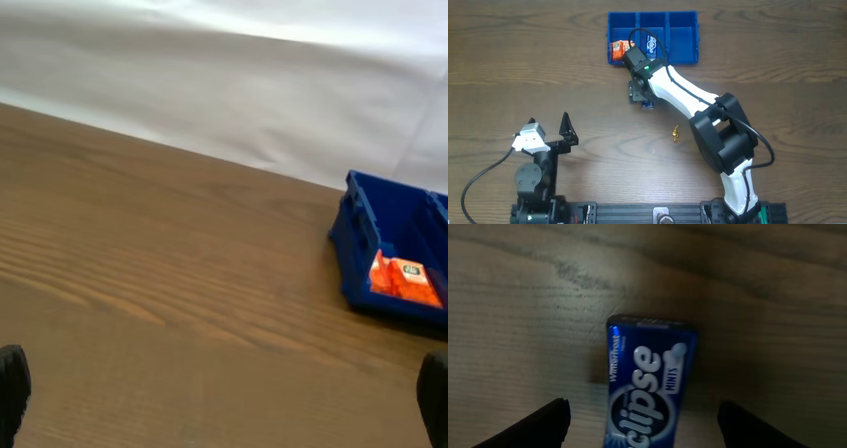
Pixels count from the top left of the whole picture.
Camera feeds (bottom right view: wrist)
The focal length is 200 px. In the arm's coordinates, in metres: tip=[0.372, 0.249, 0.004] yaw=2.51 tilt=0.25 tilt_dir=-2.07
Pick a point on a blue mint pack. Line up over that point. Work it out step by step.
Blue mint pack: pixel (650, 379)
Spot straight below the gripper: (647, 400)
Offset right in the image ≈ 0.001 m
Offset up in the image ≈ 0.017 m
Image right, in the arm's axes = (cos(yaw), sin(yaw)) = (cos(2.51), sin(2.51)) = (-0.807, 0.590)
Image up, in the arm's axes = (-sin(yaw), cos(yaw)) = (-0.590, -0.807)
Move = offset right * image right + offset up * image up = 0.001 * (-0.807, 0.590) + 0.017 * (-0.590, -0.807) = (-0.011, -0.013) m
New position = tip + move = (0.372, 0.249) + (-0.011, -0.013) = (0.361, 0.236) m
Distance to move = sqrt((-0.011)^2 + (-0.013)^2) = 0.017 m
Lined up already (within 0.02 m)? 0.017 < 0.02, so yes
